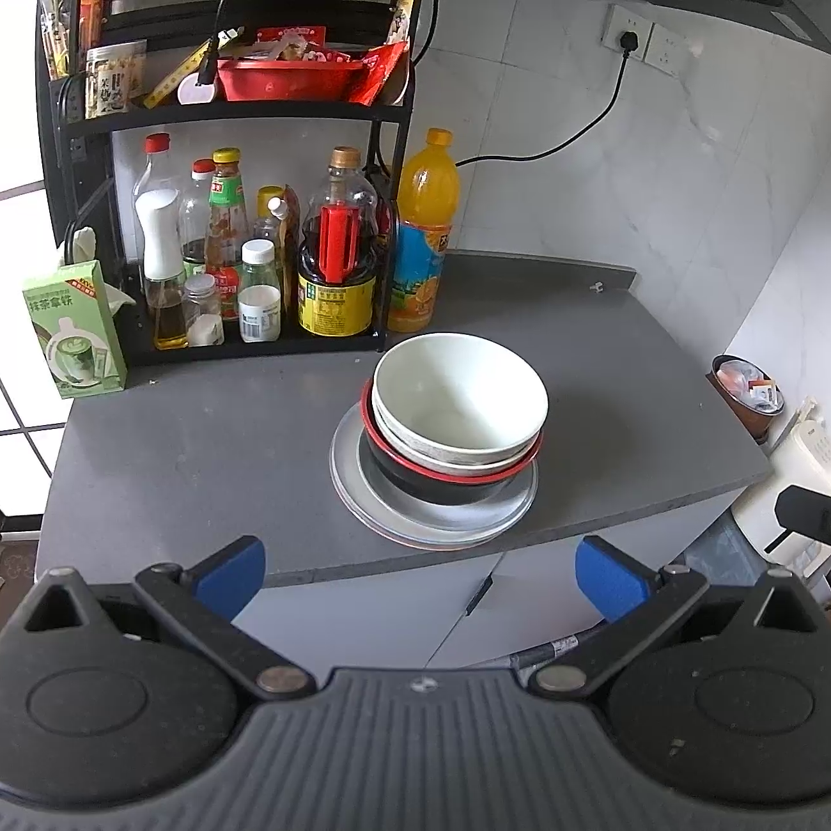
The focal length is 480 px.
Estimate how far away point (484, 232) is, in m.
0.786
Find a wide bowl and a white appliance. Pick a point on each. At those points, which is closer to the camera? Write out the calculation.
Wide bowl: pixel (460, 399), depth ~ 48.6 cm
White appliance: pixel (805, 459), depth ~ 70.0 cm
Compare the depths: 48.6 < 70.0
Closer: wide bowl
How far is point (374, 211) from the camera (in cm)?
53.3
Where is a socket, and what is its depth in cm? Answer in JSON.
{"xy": [667, 53], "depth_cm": 55.1}
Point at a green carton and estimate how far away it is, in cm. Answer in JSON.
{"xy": [66, 304], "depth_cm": 39.9}
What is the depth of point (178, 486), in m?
0.443
